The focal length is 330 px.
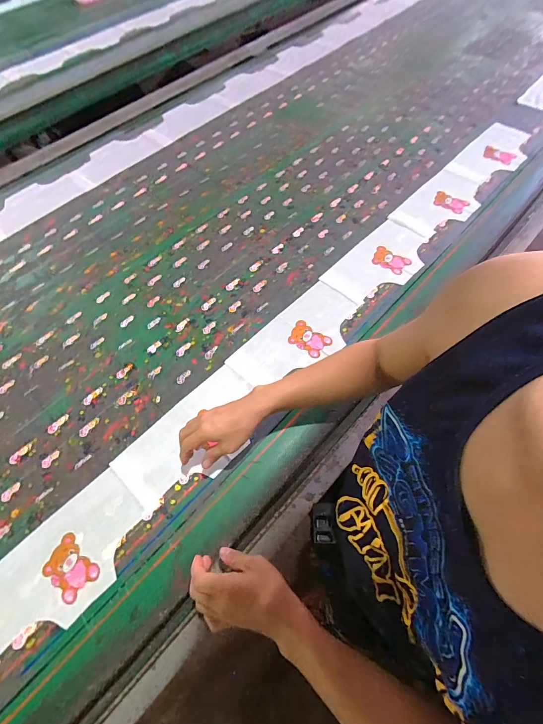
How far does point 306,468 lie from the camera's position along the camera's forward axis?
0.58 meters

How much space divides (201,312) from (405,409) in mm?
512

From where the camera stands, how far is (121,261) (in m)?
0.82

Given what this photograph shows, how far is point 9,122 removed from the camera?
1393mm

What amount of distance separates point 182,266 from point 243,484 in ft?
1.75

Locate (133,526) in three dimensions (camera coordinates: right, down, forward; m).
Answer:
(-0.223, 0.265, 0.534)

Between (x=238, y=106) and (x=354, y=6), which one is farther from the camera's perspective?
(x=354, y=6)

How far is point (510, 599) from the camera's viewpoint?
8.79 inches

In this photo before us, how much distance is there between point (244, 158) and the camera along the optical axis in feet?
3.30

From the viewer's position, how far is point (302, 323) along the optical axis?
70.4 cm

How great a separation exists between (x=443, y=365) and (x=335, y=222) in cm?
67.2

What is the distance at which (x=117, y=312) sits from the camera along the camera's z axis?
0.74 meters

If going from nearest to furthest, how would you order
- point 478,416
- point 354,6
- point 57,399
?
point 478,416
point 57,399
point 354,6

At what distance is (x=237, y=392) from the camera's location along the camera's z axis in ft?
2.09

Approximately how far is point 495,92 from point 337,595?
5.051 feet

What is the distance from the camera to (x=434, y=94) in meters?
1.12

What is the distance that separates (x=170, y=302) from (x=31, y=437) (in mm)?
375

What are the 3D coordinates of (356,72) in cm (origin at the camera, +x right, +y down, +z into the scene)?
(30.5, -104.4, 119.2)

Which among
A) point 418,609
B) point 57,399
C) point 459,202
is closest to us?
point 418,609

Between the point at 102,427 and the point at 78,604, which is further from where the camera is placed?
the point at 102,427

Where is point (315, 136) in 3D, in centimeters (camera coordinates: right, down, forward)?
(13.9, -70.7, 103.7)

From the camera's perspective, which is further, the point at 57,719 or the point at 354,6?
the point at 354,6

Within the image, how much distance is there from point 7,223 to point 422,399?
111.9 cm
